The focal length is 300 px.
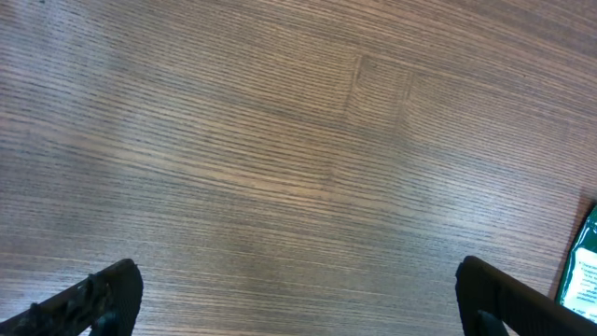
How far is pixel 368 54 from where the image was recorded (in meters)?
0.189

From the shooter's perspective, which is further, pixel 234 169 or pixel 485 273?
pixel 234 169

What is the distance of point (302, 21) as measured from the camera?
0.179 meters

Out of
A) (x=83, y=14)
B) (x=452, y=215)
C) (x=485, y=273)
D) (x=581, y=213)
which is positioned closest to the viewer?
(x=485, y=273)

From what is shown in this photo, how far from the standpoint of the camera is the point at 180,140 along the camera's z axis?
17.1 cm

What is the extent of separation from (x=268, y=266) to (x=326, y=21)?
153 millimetres

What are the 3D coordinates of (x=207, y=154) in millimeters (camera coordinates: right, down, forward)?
(-53, -8, 174)

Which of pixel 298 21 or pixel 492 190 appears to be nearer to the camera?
pixel 298 21

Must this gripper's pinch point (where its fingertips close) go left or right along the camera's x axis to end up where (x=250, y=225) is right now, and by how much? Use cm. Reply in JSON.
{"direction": "left", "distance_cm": 2.9}

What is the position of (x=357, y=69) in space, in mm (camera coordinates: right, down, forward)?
(36, -62, 188)

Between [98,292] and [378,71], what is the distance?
0.179 meters

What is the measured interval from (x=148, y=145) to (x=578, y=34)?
0.994ft

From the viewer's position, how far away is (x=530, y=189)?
0.220 metres

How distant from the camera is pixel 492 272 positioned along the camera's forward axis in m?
0.081

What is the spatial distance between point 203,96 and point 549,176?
0.820 ft

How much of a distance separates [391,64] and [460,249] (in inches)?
5.36

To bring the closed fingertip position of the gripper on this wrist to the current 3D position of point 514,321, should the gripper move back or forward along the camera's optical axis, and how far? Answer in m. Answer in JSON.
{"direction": "back", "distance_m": 0.026}

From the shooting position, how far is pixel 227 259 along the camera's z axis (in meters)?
0.181

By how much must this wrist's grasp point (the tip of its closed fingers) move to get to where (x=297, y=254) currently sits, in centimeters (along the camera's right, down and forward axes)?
(-0.1, 2.0, 9.4)

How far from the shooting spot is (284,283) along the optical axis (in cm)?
18.9

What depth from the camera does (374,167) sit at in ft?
0.639

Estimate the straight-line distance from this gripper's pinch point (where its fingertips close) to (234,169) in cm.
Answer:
9.6

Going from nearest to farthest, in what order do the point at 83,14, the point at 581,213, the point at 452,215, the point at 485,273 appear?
the point at 485,273
the point at 83,14
the point at 452,215
the point at 581,213

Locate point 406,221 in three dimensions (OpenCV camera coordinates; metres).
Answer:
(0.071, 0.035, 0.202)

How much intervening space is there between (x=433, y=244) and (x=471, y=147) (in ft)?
0.236

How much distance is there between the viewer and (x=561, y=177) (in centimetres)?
22.4

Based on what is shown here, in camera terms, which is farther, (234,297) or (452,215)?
(452,215)
